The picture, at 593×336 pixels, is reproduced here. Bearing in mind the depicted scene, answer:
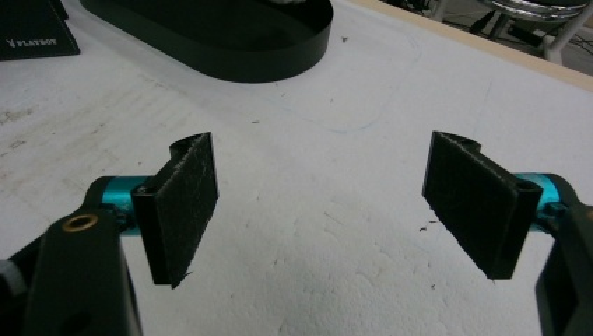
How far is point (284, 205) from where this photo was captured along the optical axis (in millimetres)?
187

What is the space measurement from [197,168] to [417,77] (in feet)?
0.806

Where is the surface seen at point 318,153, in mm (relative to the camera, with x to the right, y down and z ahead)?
(16, -10, 215)

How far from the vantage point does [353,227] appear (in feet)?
0.596

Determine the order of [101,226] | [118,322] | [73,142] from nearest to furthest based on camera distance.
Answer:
[118,322] → [101,226] → [73,142]

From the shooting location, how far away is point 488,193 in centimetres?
8.1

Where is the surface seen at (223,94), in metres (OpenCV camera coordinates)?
(-0.059, -0.059, 0.245)

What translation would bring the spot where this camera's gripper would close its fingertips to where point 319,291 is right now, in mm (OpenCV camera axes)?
(3, 58, 46)

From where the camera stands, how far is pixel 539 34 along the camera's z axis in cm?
159.9

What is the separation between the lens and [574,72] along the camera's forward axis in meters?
0.312

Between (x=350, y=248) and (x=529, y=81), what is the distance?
0.259 metres

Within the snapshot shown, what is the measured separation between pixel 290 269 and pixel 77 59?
254mm

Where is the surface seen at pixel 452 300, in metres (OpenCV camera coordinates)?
(0.083, 0.070, 0.160)

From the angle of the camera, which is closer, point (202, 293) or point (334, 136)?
point (202, 293)

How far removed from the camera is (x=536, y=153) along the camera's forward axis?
23.1 centimetres

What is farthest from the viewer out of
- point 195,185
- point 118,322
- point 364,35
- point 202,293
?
point 364,35

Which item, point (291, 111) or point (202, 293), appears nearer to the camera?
point (202, 293)

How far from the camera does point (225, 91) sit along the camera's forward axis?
247mm

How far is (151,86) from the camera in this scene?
244 mm

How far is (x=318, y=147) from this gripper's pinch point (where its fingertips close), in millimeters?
108

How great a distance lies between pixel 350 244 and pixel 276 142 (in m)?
0.088

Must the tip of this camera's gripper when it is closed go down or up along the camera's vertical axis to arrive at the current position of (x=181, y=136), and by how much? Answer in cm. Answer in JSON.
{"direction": "up", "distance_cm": 2.9}

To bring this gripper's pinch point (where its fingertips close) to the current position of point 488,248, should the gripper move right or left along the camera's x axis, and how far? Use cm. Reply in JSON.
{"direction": "right", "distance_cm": 4.3}

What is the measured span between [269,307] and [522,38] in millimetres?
2073

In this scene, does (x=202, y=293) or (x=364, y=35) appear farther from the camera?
(x=364, y=35)

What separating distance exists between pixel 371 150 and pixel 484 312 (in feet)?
0.384

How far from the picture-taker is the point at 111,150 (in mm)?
203
